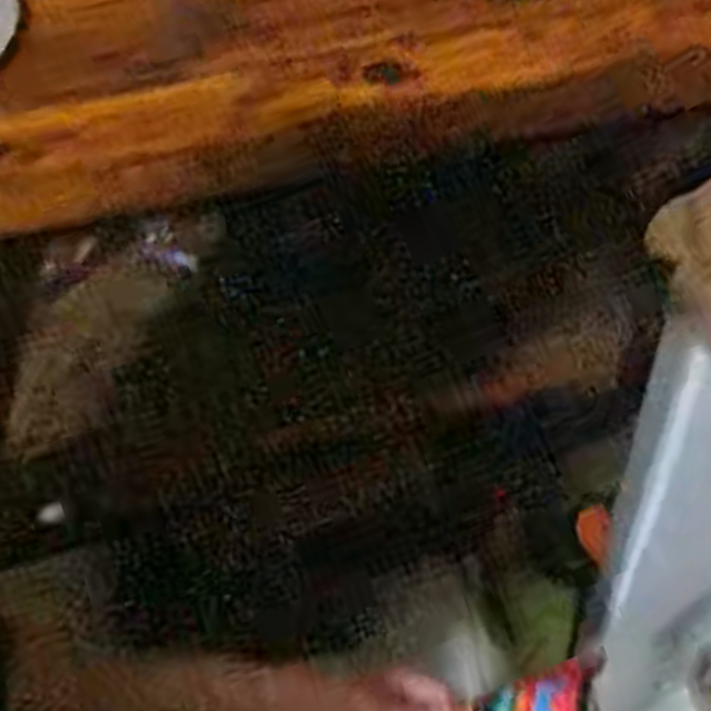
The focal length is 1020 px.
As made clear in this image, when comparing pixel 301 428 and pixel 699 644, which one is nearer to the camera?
pixel 301 428

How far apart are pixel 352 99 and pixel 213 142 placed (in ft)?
0.361

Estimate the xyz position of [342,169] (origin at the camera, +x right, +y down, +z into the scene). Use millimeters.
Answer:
(-10, -155, 834)

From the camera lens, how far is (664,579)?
927mm

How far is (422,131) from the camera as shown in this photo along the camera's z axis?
32.11 inches

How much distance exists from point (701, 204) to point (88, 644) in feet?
2.463

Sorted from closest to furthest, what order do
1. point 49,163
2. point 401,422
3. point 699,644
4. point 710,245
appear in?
point 710,245, point 49,163, point 401,422, point 699,644

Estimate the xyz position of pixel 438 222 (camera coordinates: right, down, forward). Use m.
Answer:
(0.075, -0.119, 0.897)

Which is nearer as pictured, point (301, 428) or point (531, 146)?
point (531, 146)

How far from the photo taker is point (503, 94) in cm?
79.2

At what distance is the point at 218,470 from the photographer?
40.20 inches

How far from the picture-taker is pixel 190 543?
3.381 ft

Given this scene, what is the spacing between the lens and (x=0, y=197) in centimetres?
77.0

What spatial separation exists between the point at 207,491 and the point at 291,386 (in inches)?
5.33

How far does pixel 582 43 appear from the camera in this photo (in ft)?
2.587

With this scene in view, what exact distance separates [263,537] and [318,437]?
0.379 feet

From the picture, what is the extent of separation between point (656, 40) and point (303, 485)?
1.786ft

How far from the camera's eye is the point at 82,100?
77.8 centimetres

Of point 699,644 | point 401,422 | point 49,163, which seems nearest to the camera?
point 49,163

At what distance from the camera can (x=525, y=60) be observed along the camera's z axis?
783 millimetres

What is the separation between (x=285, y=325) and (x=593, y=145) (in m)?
0.329

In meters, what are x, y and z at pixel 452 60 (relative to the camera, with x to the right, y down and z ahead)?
(0.076, -0.232, 0.777)

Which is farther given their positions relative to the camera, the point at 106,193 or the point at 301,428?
the point at 301,428
